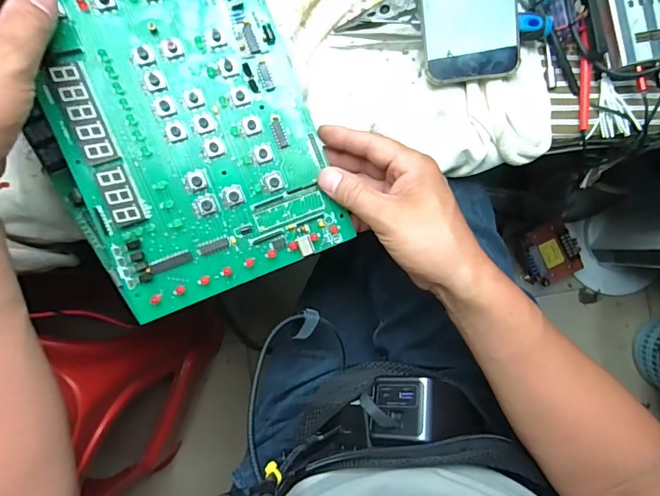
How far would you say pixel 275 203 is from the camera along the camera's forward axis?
1.068 feet

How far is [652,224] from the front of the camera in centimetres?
73.1

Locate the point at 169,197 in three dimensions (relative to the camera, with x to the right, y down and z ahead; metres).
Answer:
(-0.108, -0.036, 0.315)

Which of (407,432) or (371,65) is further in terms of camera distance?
(371,65)

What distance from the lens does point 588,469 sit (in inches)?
12.03

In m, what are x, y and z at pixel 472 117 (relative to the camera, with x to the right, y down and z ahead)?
(0.123, -0.112, 0.353)

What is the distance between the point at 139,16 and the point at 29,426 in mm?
258

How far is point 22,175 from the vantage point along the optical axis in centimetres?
39.0

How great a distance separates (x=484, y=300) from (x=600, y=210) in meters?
0.791

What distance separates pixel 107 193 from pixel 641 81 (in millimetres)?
432

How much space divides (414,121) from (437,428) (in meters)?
0.253

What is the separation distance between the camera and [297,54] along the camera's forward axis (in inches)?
14.76

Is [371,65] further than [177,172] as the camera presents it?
Yes

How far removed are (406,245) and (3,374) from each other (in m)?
0.235

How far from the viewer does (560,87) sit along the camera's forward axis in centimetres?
36.7

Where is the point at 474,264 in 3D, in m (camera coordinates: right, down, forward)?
(0.101, 0.011, 0.291)

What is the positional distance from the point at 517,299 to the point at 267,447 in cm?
29.6

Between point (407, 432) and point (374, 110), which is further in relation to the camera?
point (374, 110)

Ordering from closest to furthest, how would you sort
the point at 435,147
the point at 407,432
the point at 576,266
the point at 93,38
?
the point at 93,38
the point at 407,432
the point at 435,147
the point at 576,266

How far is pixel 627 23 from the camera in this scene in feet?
1.067

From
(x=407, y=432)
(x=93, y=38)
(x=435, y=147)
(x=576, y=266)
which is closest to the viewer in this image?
(x=93, y=38)

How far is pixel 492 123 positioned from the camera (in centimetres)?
35.3

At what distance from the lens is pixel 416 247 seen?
291 mm
